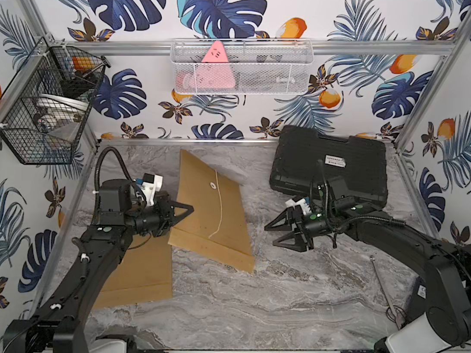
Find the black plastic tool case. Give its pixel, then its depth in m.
(353, 167), 1.068 m
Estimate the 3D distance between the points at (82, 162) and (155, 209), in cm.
63.5
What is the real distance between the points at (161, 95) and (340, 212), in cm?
73.9
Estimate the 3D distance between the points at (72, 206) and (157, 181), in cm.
49.9
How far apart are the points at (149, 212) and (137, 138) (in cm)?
64.7
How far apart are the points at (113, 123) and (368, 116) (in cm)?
96.5
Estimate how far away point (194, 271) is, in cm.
91.8
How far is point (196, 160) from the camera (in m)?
0.951
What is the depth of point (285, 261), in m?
0.941
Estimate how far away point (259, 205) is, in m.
1.060
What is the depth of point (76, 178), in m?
1.170
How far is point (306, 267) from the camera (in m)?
0.928
